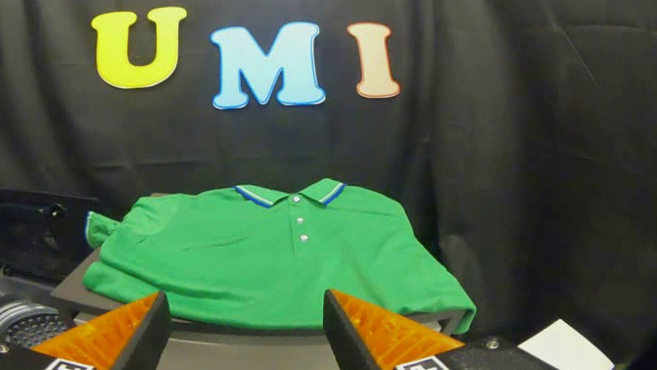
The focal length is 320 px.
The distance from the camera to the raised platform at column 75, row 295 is 19.8 centimetres.
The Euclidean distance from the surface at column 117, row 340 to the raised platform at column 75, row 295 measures 18.3 centimetres.
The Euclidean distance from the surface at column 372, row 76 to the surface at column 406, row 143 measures 28.8 centimetres.
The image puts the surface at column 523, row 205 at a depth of 87.8 centimetres.
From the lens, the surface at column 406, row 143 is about 110.5 centimetres away.
